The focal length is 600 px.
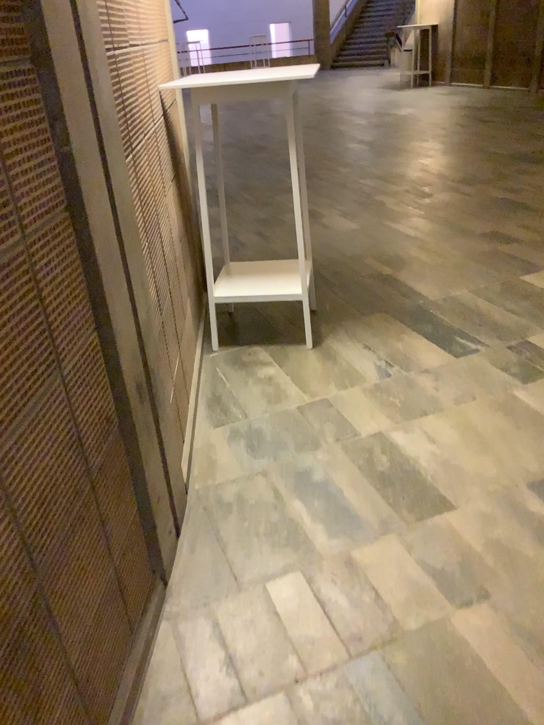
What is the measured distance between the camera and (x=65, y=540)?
1104mm

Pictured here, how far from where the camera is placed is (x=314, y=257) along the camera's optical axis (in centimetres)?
393

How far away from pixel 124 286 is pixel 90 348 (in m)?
0.30

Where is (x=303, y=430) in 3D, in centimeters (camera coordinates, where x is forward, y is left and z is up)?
(228, -12, -29)

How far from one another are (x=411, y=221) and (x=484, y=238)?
0.62 m

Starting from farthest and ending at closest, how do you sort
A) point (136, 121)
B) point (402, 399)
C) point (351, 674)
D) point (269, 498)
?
point (402, 399)
point (269, 498)
point (136, 121)
point (351, 674)

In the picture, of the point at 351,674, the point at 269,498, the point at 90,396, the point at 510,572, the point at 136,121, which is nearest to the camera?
the point at 90,396

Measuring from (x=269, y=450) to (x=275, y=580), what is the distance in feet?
1.95

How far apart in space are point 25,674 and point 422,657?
0.92m

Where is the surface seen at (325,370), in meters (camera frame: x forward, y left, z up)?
(2.65, -0.24, -0.07)

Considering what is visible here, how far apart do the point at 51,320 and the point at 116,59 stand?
0.94 metres

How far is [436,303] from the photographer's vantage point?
320 cm

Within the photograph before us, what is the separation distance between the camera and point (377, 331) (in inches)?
117

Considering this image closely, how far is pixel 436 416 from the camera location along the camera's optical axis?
7.53 ft

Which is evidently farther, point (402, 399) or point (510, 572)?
point (402, 399)

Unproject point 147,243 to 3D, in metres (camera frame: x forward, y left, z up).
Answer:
(1.85, 0.38, 0.34)

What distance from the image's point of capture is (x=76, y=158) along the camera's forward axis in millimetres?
1184

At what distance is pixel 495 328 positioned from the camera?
2.88 metres

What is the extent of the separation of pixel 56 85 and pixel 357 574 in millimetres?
1394

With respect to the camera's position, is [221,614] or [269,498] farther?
[269,498]

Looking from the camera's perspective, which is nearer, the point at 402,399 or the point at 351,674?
the point at 351,674

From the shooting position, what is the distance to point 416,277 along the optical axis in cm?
354

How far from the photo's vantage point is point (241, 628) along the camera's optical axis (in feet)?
5.06
